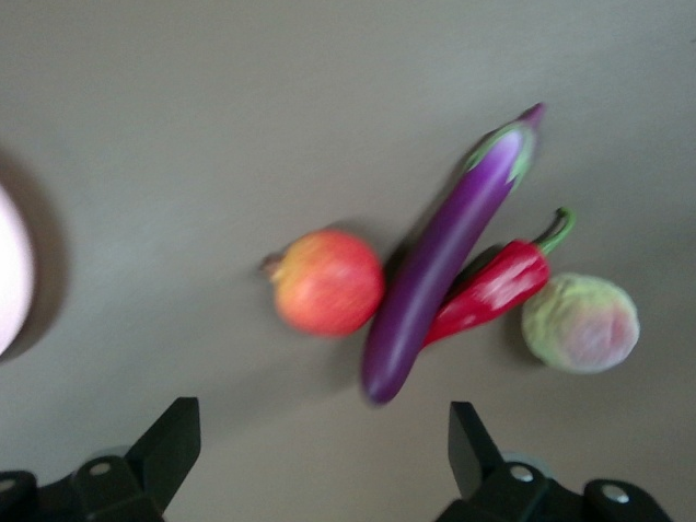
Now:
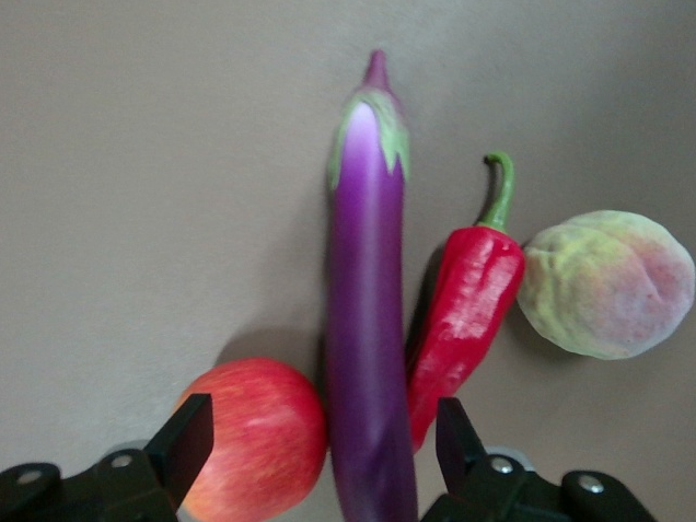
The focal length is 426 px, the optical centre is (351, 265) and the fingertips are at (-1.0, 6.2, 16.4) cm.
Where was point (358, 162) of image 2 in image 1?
[492, 164]
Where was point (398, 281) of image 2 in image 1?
[469, 249]
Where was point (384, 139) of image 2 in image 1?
[516, 162]
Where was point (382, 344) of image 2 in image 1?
[439, 278]
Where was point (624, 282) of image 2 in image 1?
[596, 323]
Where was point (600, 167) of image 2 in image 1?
[622, 257]
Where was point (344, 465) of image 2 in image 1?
[378, 329]
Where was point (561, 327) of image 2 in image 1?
[544, 330]
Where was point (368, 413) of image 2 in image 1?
[411, 309]
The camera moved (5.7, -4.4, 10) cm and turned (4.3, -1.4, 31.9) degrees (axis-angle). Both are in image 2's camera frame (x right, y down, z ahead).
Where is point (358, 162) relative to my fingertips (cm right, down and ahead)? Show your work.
Match in image 1: (492, 164)
Lens distortion: small
Corrected for the turn = (492, 164) rotated by (-4.3, 1.4, -31.9) degrees = (435, 134)
Parallax in x = 435 - 358 = 77 px
Pixels from centre = 435 - 351 = 84 px
Depth = (focal length * move right - pixels from centre * move ahead) / parallax = (426 * 5.7 - 84 * 10) / 77 = (2428.2 - 840) / 77 = 1588.2 / 77 = 20.6 cm
Right of the camera = (x - centre x) * depth / focal length = (358 - 351) * 20.6 / 426 = 0.3 cm
Down from the camera = (y - centre y) * depth / focal length = (162 - 265) * 20.6 / 426 = -5.0 cm
From the fingertips = (right, down, depth) - fingertips = (0.3, -5.0, 20.6) - (-1.0, 6.2, 16.4) = (1.3, -11.2, 4.2) cm
Would the fingertips close on that exact spot? no
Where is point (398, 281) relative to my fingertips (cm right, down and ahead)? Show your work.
Match in image 1: (469, 249)
Lens distortion: small
Corrected for the turn = (469, 249) rotated by (-4.3, 1.4, -31.9) degrees = (461, 217)
Parallax in y = 217 - 281 = -64 px
Pixels from centre = 217 - 265 = -48 px
Depth = (focal length * move down - pixels from centre * move ahead) / parallax = (426 * (-4.4) - (-48) * 10) / (-64) = (-1874.4 - (-480)) / (-64) = -1394.4 / (-64) = 21.8 cm
Right of the camera = (x - centre x) * depth / focal length = (398 - 351) * 21.8 / 426 = 2.4 cm
Down from the camera = (y - centre y) * depth / focal length = (281 - 265) * 21.8 / 426 = 0.8 cm
From the fingertips = (right, down, depth) - fingertips = (2.4, 0.8, 21.8) - (-1.0, 6.2, 16.4) = (3.4, -5.4, 5.4) cm
Would the fingertips close on that exact spot? no
